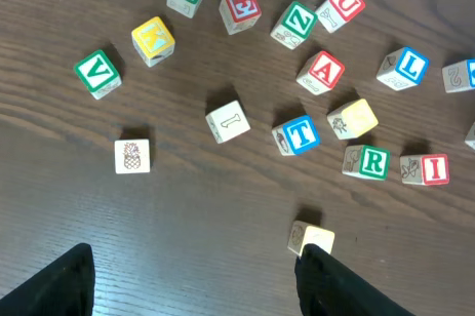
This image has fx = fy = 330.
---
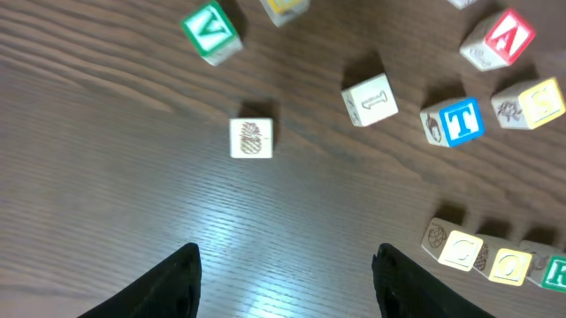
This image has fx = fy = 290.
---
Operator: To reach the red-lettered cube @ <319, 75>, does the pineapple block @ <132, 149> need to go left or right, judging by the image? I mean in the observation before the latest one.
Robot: right
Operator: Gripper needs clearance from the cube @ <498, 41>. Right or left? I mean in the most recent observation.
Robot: left
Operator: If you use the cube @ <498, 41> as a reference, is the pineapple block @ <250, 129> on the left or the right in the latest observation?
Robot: left
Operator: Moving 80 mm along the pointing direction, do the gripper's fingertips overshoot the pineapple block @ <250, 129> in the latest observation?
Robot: nope
